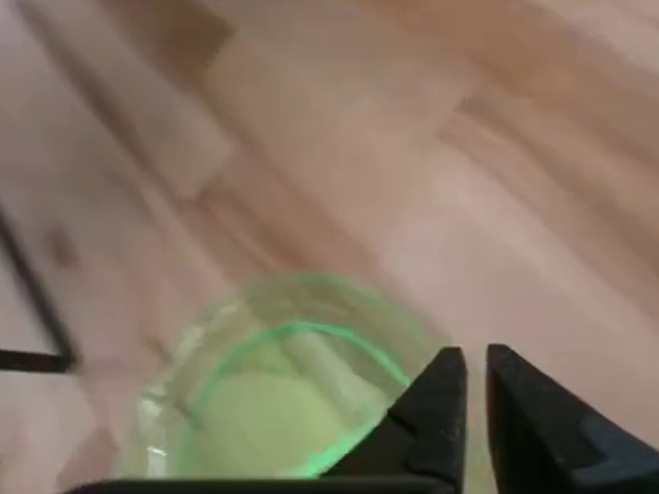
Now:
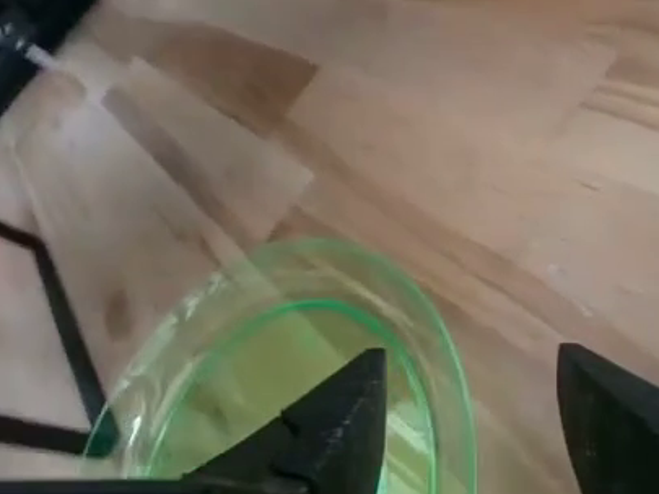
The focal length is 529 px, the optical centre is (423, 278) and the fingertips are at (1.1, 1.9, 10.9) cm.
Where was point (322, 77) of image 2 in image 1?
[238, 42]
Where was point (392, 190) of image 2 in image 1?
[295, 176]
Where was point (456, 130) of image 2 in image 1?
[344, 128]
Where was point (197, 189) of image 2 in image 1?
[125, 135]
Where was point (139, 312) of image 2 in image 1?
[83, 253]
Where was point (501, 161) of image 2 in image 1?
[375, 166]
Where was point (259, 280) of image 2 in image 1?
[189, 241]
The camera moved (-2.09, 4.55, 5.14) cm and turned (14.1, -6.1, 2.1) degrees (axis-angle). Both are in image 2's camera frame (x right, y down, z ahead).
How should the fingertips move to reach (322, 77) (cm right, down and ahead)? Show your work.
Match in image 1: (238, 42)
Lens distortion: small
Without the rotation = (238, 42) rotated by (-14.1, 6.1, -2.1) degrees = (305, 195)
Shift in y = 195 - 77 = 118 px
Pixels from centre = 195 - 278 = -83 px
Depth = (focal length * move down - pixels from centre * move ahead) / shift = (529 * 4.55 - (-83) * 5.14) / 118 = (2406.95 - (-426.62)) / 118 = 2833.57 / 118 = 24.0 cm
Right of the camera = (x - centre x) * depth / focal length = (322 - 423) * 24.0 / 529 = -4.6 cm
Down from the camera = (y - centre y) * depth / focal length = (77 - 278) * 24.0 / 529 = -9.1 cm
From the fingertips = (right, down, depth) - fingertips = (-4.6, -9.1, 24.0) - (1.1, 1.9, 10.9) = (-5.7, -11.0, 13.1) cm
Between the fingers? no
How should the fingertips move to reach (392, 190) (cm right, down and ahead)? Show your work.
Match in image 1: (295, 176)
Lens distortion: small
Without the rotation = (295, 176) rotated by (-14.1, 6.1, -2.1) degrees = (354, 312)
Shift in y = 312 - 190 = 122 px
Pixels from centre = 312 - 278 = 34 px
Depth = (focal length * move down - pixels from centre * move ahead) / shift = (529 * 4.55 - 34 * 5.14) / 122 = (2406.95 - 174.76) / 122 = 2232.19 / 122 = 18.3 cm
Right of the camera = (x - centre x) * depth / focal length = (392 - 423) * 18.3 / 529 = -1.1 cm
Down from the camera = (y - centre y) * depth / focal length = (190 - 278) * 18.3 / 529 = -3.0 cm
From the fingertips = (right, down, depth) - fingertips = (-1.1, -3.0, 18.3) - (1.1, 1.9, 10.9) = (-2.2, -4.9, 7.4) cm
Between the fingers? no
